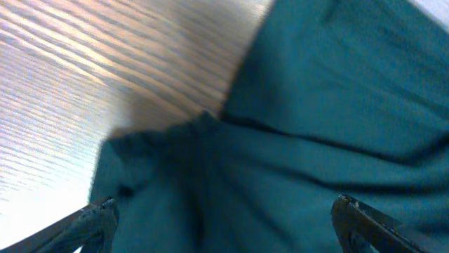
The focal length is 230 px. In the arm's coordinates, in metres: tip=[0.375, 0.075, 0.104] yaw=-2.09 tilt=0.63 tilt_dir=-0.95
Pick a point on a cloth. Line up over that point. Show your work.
Cloth: at (226, 185)
Spot straight below the gripper: (186, 177)
Offset right in the picture ≈ 0.038 m
Offset up in the picture ≈ -0.008 m
Picture right, in the arm's axes = (cos(yaw), sin(yaw)) = (cos(-2.09), sin(-2.09)) = (-0.496, -0.868)
Picture up, in the arm's axes = (-sin(yaw), cos(yaw)) = (0.868, -0.496)
Move = offset right * picture right + offset up * picture up = 0.038 * (-0.496, -0.868) + (-0.008) * (0.868, -0.496) = (-0.026, -0.029) m
Goal = tip + move = (0.375, 0.075) + (-0.026, -0.029) = (0.349, 0.046) m
Length of the move = sqrt((-0.026)^2 + (-0.029)^2) = 0.039 m
Lined up already (within 0.02 m)? 0.039 >= 0.02, so no
